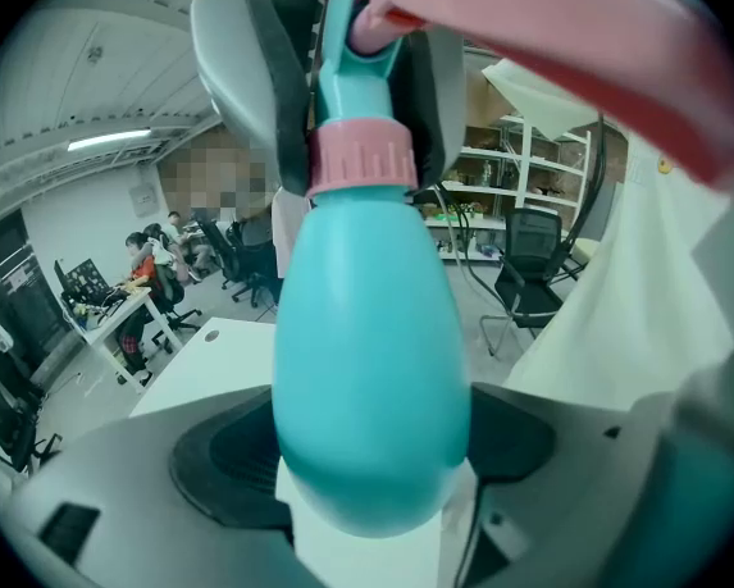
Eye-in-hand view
> Depth of the point at (484, 253) from the viewer (feet)?
7.8 feet.
> Tell me the distance from the viewpoint to the point at (252, 290). Report lengths in feet.
7.3 feet.
> The point at (550, 253) is how far from the camera (feet)?
3.6 feet.
> Quick one: depth of the point at (478, 208) (feet)?
7.4 feet.
> Depth of the point at (229, 351) from the viewer (feet)?
1.7 feet.
> the point at (483, 267) further from lens than the point at (301, 391)
Yes.
> How far do you reckon the point at (229, 351) is from the point at (484, 253) (feet)?
9.4 feet.
